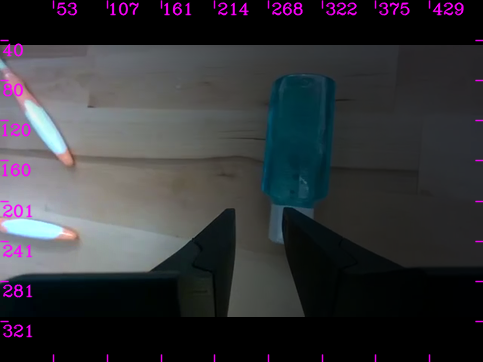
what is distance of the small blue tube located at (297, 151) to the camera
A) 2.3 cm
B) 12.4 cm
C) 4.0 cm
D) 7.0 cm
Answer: B
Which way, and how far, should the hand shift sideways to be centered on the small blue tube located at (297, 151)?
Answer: Right by 1.8 cm.
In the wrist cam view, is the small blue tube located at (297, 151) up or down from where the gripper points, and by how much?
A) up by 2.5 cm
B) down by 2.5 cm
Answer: A
